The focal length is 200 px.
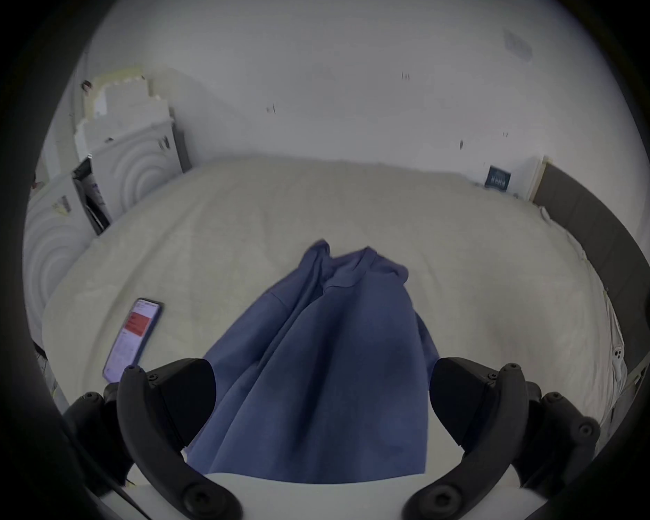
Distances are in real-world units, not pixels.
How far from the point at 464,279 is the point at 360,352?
9.84 inches

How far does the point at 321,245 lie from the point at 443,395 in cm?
26.7

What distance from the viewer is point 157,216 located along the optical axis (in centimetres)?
42.6

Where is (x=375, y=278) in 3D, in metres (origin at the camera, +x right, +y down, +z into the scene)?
(0.065, 0.024, 0.249)

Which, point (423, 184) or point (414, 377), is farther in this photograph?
point (423, 184)

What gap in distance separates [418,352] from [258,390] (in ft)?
0.502

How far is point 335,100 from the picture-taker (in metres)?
0.726

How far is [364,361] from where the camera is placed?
16.7cm

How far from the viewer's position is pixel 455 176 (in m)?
0.787

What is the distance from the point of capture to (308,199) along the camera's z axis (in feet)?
1.543

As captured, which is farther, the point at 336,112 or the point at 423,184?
the point at 336,112

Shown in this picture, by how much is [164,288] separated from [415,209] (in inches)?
22.44

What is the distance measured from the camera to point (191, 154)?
38.05 inches

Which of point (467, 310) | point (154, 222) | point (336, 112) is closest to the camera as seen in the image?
point (467, 310)

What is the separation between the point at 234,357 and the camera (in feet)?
0.559

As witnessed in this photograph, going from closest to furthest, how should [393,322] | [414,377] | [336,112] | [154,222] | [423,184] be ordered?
[414,377] → [393,322] → [154,222] → [423,184] → [336,112]

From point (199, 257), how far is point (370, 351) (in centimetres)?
32.1

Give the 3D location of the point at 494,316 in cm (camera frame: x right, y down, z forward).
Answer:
(27.8, 9.1, 23.5)

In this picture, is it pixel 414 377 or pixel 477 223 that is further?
pixel 477 223

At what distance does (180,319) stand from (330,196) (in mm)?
419

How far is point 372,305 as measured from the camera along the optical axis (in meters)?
0.207

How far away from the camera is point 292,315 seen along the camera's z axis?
218mm

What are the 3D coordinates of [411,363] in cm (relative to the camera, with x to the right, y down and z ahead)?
(8.2, 9.8, 15.8)
